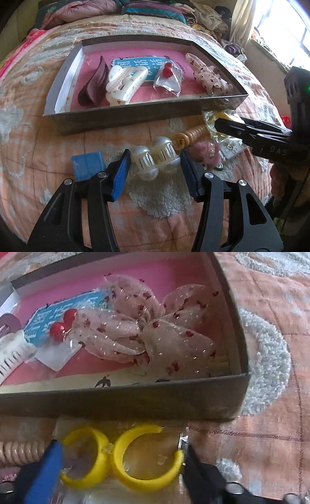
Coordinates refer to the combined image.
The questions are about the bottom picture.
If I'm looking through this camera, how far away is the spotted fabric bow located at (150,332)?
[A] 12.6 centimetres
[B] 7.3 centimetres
[A]
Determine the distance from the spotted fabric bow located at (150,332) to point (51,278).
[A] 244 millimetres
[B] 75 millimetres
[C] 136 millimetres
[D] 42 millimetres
[A]
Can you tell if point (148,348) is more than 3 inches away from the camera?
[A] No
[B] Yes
[B]
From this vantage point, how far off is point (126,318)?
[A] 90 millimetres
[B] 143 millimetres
[B]
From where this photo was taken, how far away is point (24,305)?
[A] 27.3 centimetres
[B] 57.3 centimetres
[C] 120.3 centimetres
[A]
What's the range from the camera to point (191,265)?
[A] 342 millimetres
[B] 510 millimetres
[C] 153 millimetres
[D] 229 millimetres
[D]
